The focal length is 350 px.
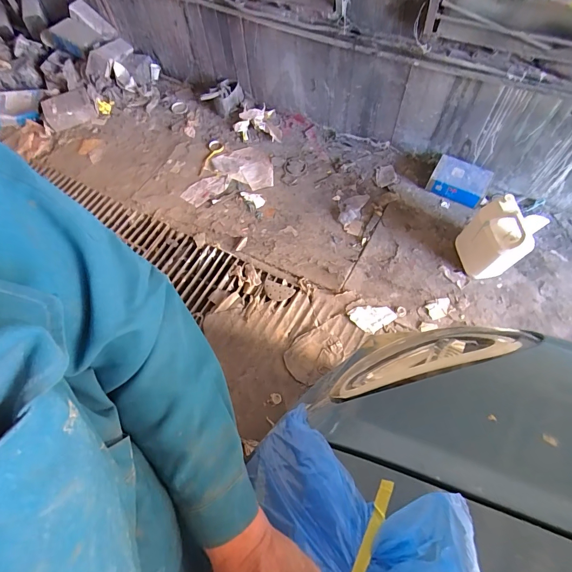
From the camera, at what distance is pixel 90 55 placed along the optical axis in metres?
2.27

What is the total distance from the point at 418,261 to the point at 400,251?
9.3 centimetres

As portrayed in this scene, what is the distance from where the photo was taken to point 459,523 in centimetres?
33.5

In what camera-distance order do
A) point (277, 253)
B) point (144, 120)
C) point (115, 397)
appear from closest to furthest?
point (115, 397) → point (277, 253) → point (144, 120)

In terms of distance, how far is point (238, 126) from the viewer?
6.674 ft

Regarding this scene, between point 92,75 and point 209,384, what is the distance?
8.611ft

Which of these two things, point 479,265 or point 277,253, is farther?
point 277,253

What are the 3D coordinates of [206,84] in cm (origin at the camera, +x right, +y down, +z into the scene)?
(-50.4, -127.2, 222.9)

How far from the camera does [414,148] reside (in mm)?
1820

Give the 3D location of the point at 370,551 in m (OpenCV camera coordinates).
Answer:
(0.094, 0.294, 0.391)

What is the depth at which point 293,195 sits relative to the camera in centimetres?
183.9

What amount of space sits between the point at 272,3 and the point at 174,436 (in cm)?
183.8

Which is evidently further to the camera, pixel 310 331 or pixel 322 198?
pixel 322 198

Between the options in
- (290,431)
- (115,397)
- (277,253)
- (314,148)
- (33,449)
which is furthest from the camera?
(314,148)

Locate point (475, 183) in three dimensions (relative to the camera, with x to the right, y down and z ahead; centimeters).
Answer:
(89.0, -48.1, 165.8)

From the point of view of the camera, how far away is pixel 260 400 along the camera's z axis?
135.7cm

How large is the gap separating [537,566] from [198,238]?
5.349 ft

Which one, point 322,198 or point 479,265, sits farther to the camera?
point 322,198

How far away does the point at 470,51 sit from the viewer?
52.96 inches

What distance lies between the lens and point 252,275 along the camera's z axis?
162.7 cm

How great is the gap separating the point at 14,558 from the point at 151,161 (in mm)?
2197

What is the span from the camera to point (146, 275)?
32.1 cm

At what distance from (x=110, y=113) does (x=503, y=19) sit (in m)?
2.13
